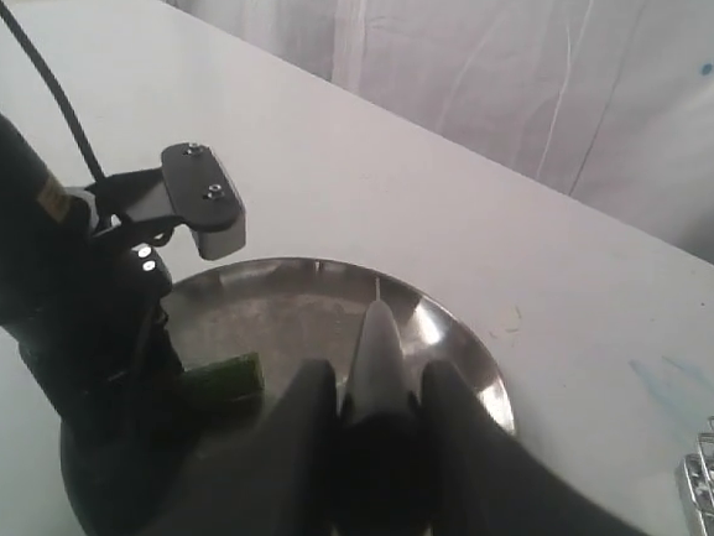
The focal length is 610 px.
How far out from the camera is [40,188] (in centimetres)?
22.1

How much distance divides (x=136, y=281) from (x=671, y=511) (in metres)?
0.332

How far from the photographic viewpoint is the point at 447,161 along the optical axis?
672 millimetres

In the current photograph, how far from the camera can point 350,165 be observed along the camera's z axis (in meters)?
0.630

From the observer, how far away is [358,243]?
0.526 meters

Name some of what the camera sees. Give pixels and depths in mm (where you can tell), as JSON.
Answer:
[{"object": "knife", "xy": [379, 347]}, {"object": "plate", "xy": [297, 301], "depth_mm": 446}, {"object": "vegetable", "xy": [228, 380], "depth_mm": 362}]

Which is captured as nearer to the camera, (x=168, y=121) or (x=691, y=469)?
(x=691, y=469)

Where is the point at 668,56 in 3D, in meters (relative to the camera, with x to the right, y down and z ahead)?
(0.312, -0.212, 0.603)

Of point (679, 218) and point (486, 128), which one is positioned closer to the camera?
point (679, 218)

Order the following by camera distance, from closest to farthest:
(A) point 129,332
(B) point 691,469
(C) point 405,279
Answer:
(A) point 129,332, (B) point 691,469, (C) point 405,279

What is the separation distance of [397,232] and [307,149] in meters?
0.157

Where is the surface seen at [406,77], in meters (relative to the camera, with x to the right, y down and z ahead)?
(0.067, -0.257, 0.814)

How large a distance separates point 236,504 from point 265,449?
0.041 feet

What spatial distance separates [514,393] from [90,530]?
0.269 m

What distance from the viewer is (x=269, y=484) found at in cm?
7.6

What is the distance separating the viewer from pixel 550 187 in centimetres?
73.0

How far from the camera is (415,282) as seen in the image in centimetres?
49.8

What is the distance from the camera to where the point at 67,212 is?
233mm
